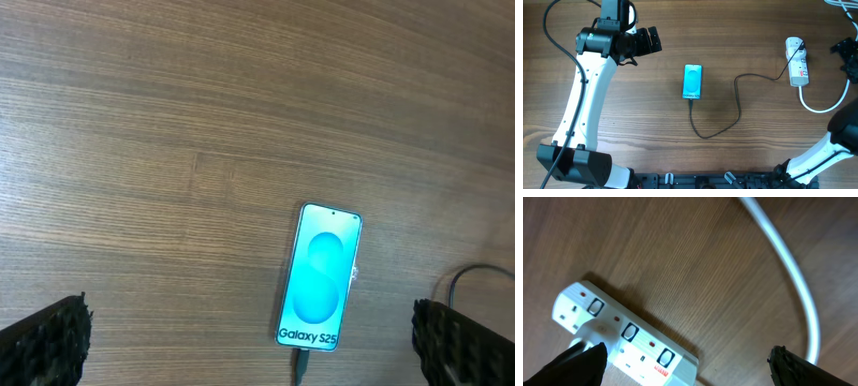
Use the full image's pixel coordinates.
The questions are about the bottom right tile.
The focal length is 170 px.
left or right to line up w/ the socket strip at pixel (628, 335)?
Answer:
left
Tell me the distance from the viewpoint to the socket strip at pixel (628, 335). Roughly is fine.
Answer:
0.21 m
